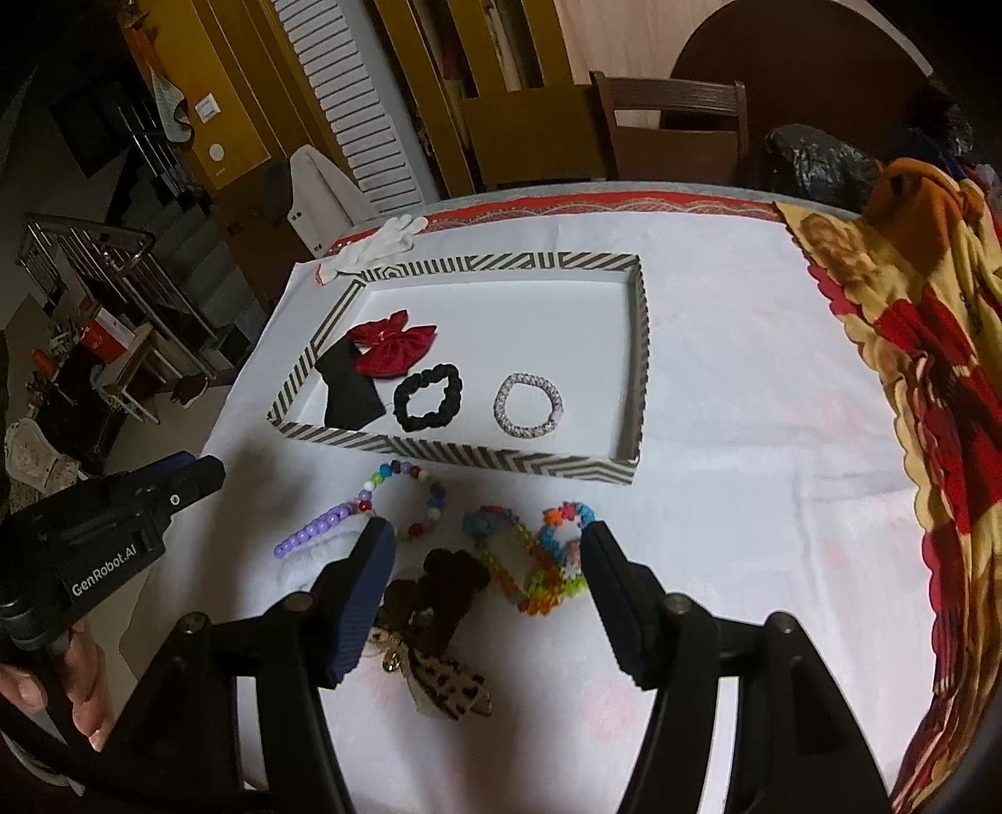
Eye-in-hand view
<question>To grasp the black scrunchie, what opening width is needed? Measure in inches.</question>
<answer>The real width of the black scrunchie is roughly 2.3in.</answer>
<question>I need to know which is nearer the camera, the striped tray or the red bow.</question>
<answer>When the striped tray and the red bow are compared by distance to the camera, the closer is the striped tray.</answer>
